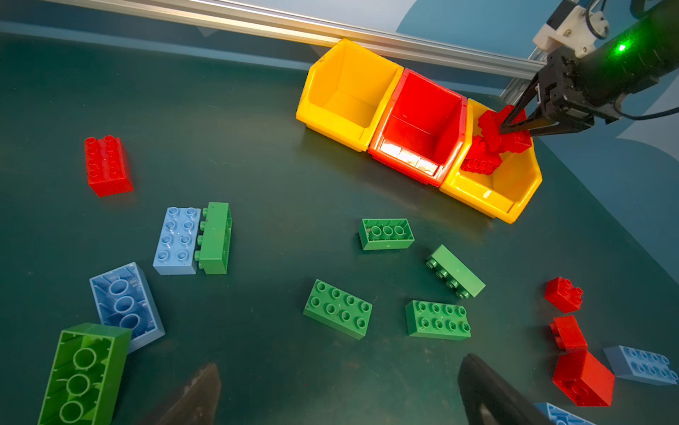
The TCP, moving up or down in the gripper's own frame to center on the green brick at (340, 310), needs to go 8.1 cm down.
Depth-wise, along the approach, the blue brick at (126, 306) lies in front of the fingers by 9.2 cm.
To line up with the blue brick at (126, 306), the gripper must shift left.
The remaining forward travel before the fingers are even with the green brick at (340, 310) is 11.6 cm.
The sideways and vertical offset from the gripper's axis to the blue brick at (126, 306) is 17.1 cm to the left and 5.0 cm down.
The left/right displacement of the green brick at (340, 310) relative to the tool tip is 0.9 cm to the right.
